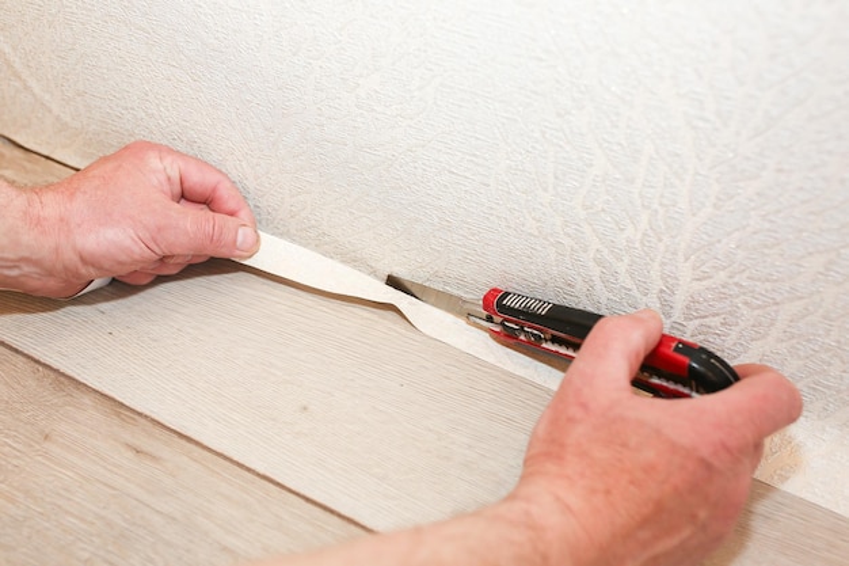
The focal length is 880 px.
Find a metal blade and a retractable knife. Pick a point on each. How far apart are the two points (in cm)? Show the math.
Metal blade: pixel (438, 297), depth ≈ 50.9 cm
Retractable knife: pixel (571, 333), depth ≈ 44.7 cm
Difference in the image plane ≈ 6.9 cm
Depth difference = 50.9 − 44.7 = 6.2 cm
Straight-line distance = √(difference in the image plane² + depth difference²) = √(6.9² + 6.2²) = 9.3 cm
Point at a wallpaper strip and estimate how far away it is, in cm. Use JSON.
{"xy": [408, 306], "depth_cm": 50.8}
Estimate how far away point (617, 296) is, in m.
0.46
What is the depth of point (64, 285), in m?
0.51
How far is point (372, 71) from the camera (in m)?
0.45
